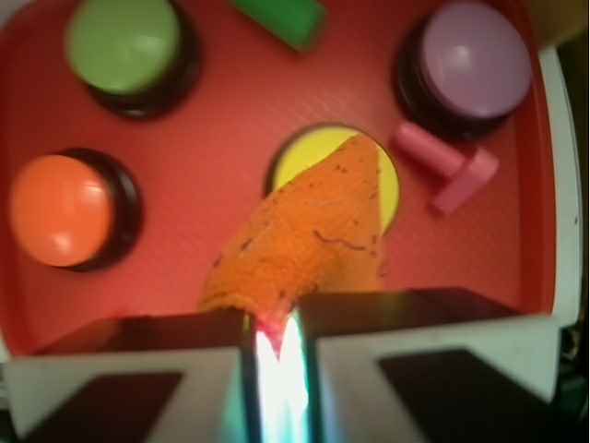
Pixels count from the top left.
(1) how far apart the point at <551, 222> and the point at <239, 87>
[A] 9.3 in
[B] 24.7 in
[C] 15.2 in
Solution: [A] 9.3 in
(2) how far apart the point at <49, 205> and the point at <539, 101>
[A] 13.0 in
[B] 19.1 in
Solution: [A] 13.0 in
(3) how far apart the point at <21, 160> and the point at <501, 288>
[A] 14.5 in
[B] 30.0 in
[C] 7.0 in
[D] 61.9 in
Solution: [A] 14.5 in
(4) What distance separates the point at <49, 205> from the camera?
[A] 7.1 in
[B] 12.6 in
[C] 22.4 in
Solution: [A] 7.1 in
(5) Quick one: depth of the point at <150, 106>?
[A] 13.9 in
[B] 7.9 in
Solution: [B] 7.9 in
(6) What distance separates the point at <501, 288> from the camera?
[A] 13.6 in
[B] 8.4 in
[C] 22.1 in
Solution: [B] 8.4 in
